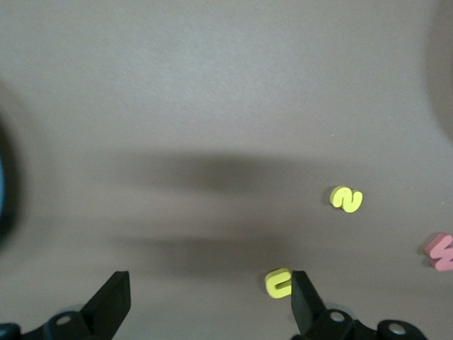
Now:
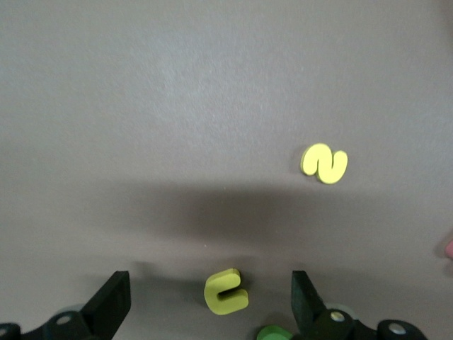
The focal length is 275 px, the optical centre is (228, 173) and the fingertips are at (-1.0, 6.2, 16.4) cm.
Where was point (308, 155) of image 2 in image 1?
[336, 195]
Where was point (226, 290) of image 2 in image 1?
[279, 282]
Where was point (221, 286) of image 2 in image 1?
[277, 280]
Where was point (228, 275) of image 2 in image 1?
[282, 273]
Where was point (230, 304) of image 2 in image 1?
[283, 291]
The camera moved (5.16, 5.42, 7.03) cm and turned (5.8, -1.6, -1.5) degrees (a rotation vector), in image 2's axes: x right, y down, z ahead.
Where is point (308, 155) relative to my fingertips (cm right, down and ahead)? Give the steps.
Same point in image 1: (336, 195)
Lens distortion: small
With the camera's turn undone = (336, 195) rotated by (-5.8, 1.6, 1.5) degrees = (346, 227)
Disparity in y = 227 - 155 = 72 px
Pixels from centre = 227 - 173 = 54 px
Depth = (focal length * move down - pixels from centre * move ahead) / disparity = (275 * 5.42 - 54 * 7.03) / 72 = (1490.5 - 379.62) / 72 = 1110.88 / 72 = 15.4 cm
Right of the camera = (x - centre x) * depth / focal length = (308 - 228) * 15.4 / 275 = 4.5 cm
Down from the camera = (y - centre y) * depth / focal length = (155 - 173) * 15.4 / 275 = -1.0 cm
From the fingertips = (right, down, depth) - fingertips = (4.5, -1.0, 15.4) - (-1.0, 6.2, 16.4) = (5.5, -7.2, -1.0) cm
Is that point where the fingertips would close? no
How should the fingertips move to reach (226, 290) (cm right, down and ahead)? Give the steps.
Same point in image 1: (279, 282)
Lens distortion: small
With the camera's turn undone = (279, 282) rotated by (-5.8, 1.6, 1.5) degrees = (286, 318)
Disparity in x = 286 - 226 = 60 px
Pixels from centre = 286 - 228 = 58 px
Depth = (focal length * move right - pixels from centre * move ahead) / disparity = (275 * 5.16 - 58 * 7.03) / 60 = (1419 - 407.74) / 60 = 1011.26 / 60 = 16.9 cm
Right of the camera = (x - centre x) * depth / focal length = (226 - 228) * 16.9 / 275 = -0.1 cm
Down from the camera = (y - centre y) * depth / focal length = (290 - 173) * 16.9 / 275 = 7.2 cm
From the fingertips = (right, down, depth) - fingertips = (-0.1, 7.2, 16.9) - (-1.0, 6.2, 16.4) = (0.9, 1.0, 0.5) cm
Is that point where the fingertips would close? maybe
